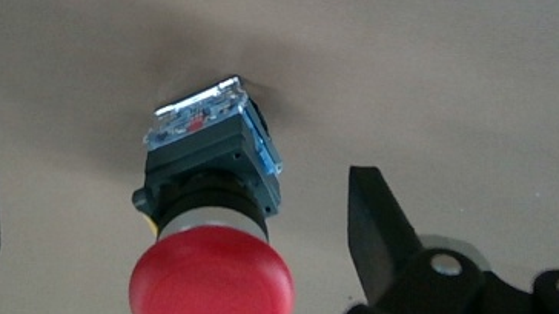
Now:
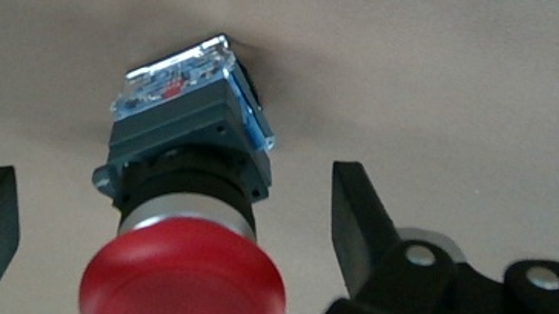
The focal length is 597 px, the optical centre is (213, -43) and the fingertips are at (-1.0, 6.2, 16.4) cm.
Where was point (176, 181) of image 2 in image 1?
[203, 198]
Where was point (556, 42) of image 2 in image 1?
[521, 77]
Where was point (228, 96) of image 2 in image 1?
[242, 128]
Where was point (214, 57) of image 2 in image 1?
[229, 96]
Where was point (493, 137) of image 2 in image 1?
[473, 161]
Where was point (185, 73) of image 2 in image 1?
[205, 109]
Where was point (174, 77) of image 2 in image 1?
[196, 113]
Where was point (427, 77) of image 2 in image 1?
[413, 108]
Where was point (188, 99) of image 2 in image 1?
[209, 131]
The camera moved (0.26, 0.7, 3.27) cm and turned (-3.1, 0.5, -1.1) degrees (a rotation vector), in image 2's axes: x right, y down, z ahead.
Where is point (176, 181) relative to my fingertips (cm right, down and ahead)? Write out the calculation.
In image 1: (203, 198)
Lens distortion: small
Without the rotation = (203, 198) rotated by (3.1, -0.5, 1.1) degrees = (194, 161)
Shift in y = 161 - 181 = -20 px
Pixels from centre = 161 - (-43) = 204 px
Depth = (focal length * move down - pixels from centre * move ahead) / shift = (597 * 0.7 - 204 * 3.27) / (-20) = (417.9 - 667.08) / (-20) = -249.18 / (-20) = 12.5 cm
Right of the camera = (x - centre x) * depth / focal length = (176 - 213) * 12.5 / 597 = -0.8 cm
Down from the camera = (y - centre y) * depth / focal length = (181 - (-43)) * 12.5 / 597 = 4.7 cm
From the fingertips = (right, down, depth) - fingertips = (-0.8, 4.7, 12.5) - (-1.0, 6.2, 16.4) = (0.2, -1.5, -3.9) cm
Between the fingers? no
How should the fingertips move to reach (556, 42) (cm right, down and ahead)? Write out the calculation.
In image 1: (521, 77)
Lens distortion: small
Without the rotation = (521, 77) rotated by (3.1, -0.5, 1.1) degrees = (510, 49)
Shift in x = 510 - 556 = -46 px
Pixels from centre = 510 - 213 = 297 px
Depth = (focal length * move right - pixels from centre * move ahead) / shift = (597 * 0.26 - 297 * 3.27) / (-46) = (155.22 - 971.19) / (-46) = -815.97 / (-46) = 17.7 cm
Right of the camera = (x - centre x) * depth / focal length = (556 - 213) * 17.7 / 597 = 10.2 cm
Down from the camera = (y - centre y) * depth / focal length = (42 - (-43)) * 17.7 / 597 = 2.5 cm
From the fingertips = (right, down, depth) - fingertips = (10.2, 2.5, 17.7) - (-1.0, 6.2, 16.4) = (11.2, -3.7, 1.3) cm
Between the fingers? no
